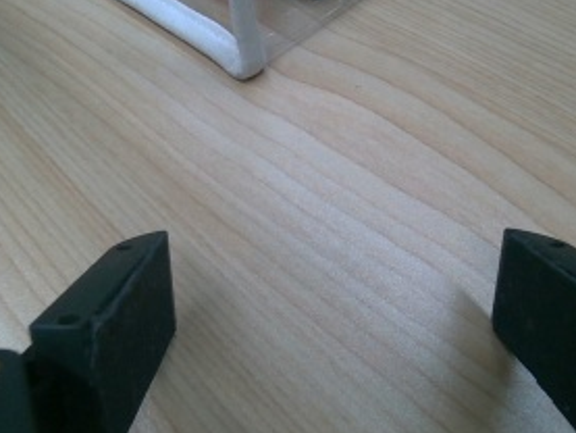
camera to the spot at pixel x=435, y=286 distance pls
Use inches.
Maybe 4.2in.
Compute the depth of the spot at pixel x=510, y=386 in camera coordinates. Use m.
Roughly 0.095m.
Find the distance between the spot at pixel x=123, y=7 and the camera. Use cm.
Around 16.3cm.
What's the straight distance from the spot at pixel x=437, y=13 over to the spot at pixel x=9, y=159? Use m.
Somewhere around 0.147m.
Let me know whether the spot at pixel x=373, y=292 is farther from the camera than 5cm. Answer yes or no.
yes
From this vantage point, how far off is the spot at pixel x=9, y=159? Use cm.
It's 12.7cm away.
